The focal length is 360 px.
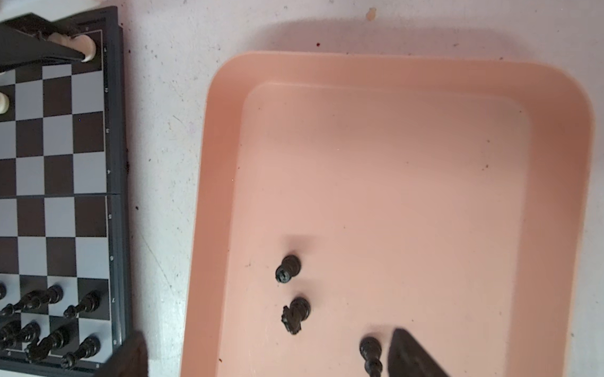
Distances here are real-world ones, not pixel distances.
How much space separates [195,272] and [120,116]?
0.115 m

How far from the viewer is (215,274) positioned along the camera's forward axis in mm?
233

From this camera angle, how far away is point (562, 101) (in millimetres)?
175

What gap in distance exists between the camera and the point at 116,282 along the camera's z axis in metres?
0.241

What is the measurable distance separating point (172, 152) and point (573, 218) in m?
0.230

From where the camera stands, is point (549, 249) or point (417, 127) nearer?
point (549, 249)

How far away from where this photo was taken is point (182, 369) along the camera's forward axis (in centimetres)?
21.5

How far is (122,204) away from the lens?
23.8 cm

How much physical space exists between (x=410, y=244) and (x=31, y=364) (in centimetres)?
28.5

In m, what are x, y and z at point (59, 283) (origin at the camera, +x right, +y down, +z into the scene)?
(-0.179, 0.065, 0.253)

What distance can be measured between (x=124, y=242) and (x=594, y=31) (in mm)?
303

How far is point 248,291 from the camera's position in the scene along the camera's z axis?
244 mm

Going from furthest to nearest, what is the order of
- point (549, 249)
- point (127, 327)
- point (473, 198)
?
point (127, 327) → point (473, 198) → point (549, 249)

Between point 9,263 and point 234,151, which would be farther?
point 9,263

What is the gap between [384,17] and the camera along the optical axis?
21.6 centimetres

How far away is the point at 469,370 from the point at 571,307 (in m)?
0.072

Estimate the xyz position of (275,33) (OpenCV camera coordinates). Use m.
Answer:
(-0.019, -0.098, 0.229)

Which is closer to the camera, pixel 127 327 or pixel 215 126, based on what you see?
pixel 215 126

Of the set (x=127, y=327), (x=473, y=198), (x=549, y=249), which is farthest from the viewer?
(x=127, y=327)

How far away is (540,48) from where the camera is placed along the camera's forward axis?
0.203m

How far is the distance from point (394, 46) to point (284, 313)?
163 mm

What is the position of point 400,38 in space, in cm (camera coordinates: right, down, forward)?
(5.9, -8.6, 21.6)

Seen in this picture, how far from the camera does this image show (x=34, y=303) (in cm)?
25.3
